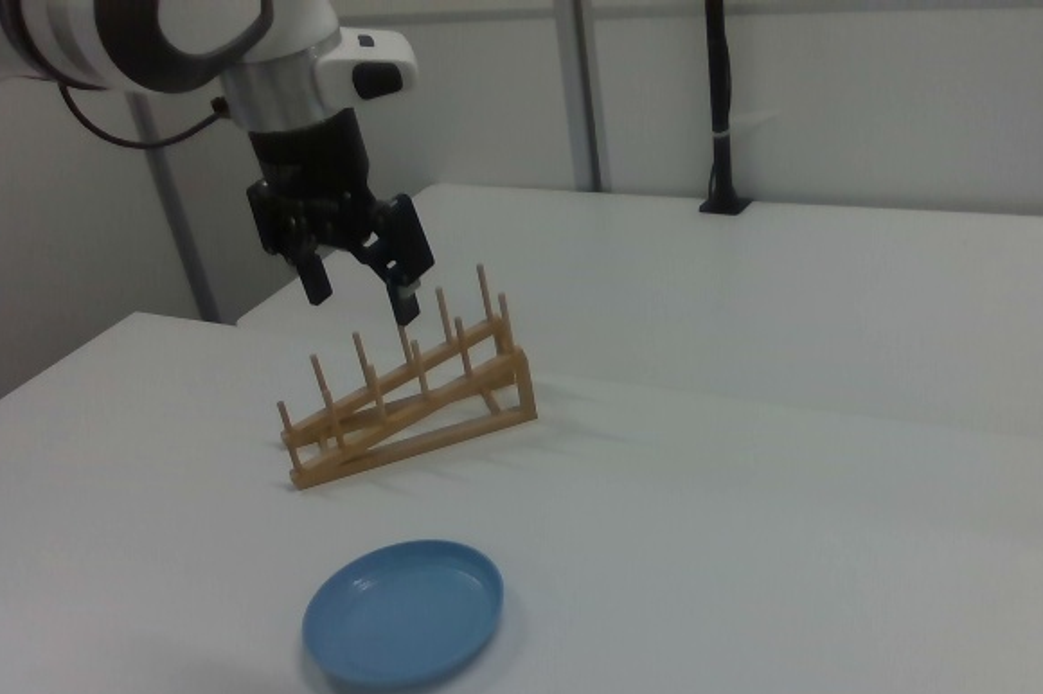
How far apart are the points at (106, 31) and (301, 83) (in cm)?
13.6
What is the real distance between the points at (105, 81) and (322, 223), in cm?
18.8
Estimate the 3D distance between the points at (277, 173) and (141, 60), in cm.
15.2
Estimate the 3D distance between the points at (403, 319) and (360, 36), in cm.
20.4
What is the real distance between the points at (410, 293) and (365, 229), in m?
0.059
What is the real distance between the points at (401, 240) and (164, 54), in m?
0.210
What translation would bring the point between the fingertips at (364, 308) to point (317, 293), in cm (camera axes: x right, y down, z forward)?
-4.0, -1.3, 1.3
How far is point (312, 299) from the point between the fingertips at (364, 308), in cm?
4.6
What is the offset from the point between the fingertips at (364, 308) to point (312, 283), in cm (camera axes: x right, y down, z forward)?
-4.3, -2.1, 0.5
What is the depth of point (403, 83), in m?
0.736
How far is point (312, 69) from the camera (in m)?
0.708
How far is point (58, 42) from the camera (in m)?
0.626
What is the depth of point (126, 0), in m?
0.593
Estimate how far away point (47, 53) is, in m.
0.640
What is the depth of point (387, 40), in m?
0.747
